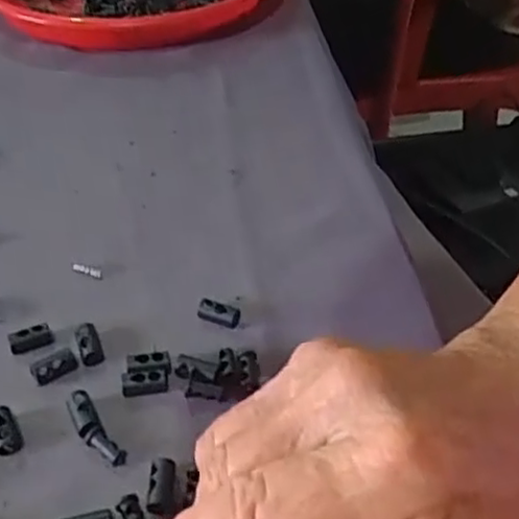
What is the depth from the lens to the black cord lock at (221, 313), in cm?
32.4
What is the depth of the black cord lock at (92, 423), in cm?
27.8
